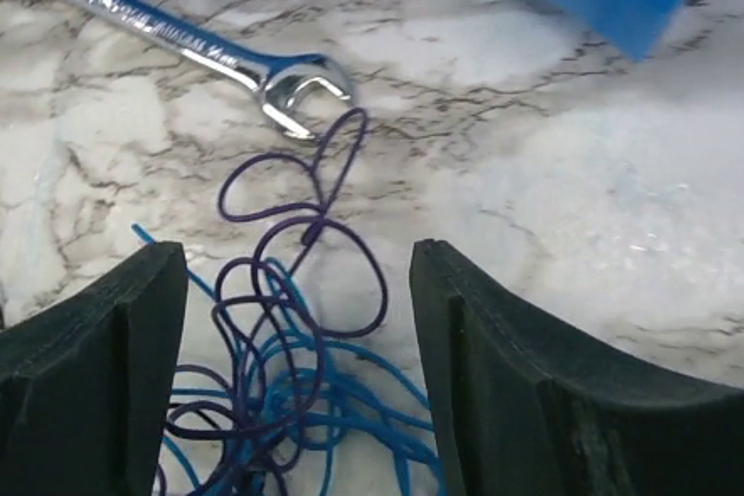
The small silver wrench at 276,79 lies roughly 9 cm from the fingertips.
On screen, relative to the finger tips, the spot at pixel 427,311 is lower.
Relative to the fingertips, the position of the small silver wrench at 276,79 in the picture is higher.
